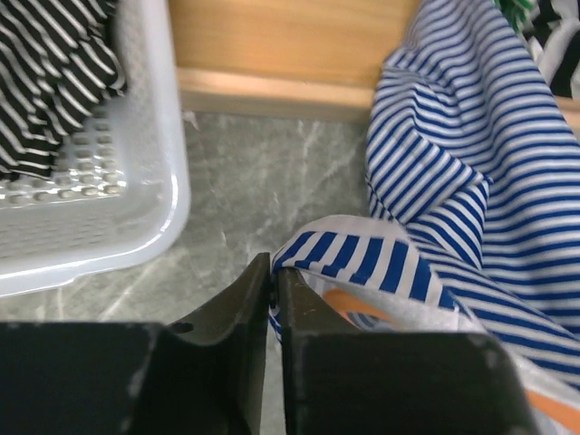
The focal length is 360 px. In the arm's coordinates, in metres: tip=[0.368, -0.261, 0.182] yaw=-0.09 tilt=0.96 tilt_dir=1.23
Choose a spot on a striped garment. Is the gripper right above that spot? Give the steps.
Striped garment: pixel (59, 68)
Where the gripper would land: (219, 246)
Gap right in the image ≈ -0.106 m
Gap up in the image ≈ 0.109 m
Image right, in the arm's axes = (cos(yaw), sin(yaw)) = (cos(-0.09), sin(-0.09)) = (0.996, -0.090)
Image up, in the arm's axes = (-sin(yaw), cos(yaw)) = (0.090, 0.996)
Move = gap right × image right + gap up × image up = -0.106 × (0.996, -0.090) + 0.109 × (0.090, 0.996) = (-0.096, 0.118) m
New position = tip + move = (0.368, -0.261) + (-0.096, 0.118) = (0.272, -0.143) m
Length of the move = √((-0.096)² + 0.118²) = 0.152 m
Lined up (within 0.02 m)? 0.152 ≥ 0.02, so no
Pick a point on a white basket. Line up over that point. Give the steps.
White basket: pixel (111, 210)
Where the gripper would land: (219, 246)
Gap right in the image ≈ -0.082 m
Gap up in the image ≈ 0.027 m
Image right, in the arm's axes = (cos(yaw), sin(yaw)) = (cos(-0.09), sin(-0.09)) = (0.996, -0.090)
Image up, in the arm's axes = (-sin(yaw), cos(yaw)) = (0.090, 0.996)
Move = gap right × image right + gap up × image up = -0.082 × (0.996, -0.090) + 0.027 × (0.090, 0.996) = (-0.079, 0.034) m
New position = tip + move = (0.368, -0.261) + (-0.079, 0.034) = (0.289, -0.227) m
Length of the move = √((-0.079)² + 0.034²) = 0.086 m
Lined up before the move (within 0.02 m)? 0.086 ≥ 0.02, so no
